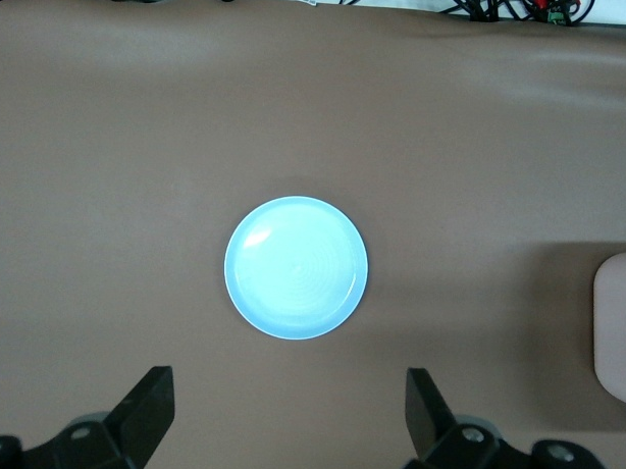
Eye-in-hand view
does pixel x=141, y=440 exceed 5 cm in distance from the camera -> Yes
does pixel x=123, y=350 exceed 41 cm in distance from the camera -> Yes
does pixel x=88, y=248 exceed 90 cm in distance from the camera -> No
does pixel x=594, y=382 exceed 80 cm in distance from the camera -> No
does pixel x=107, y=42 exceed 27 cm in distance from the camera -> Yes
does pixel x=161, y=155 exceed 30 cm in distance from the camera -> Yes
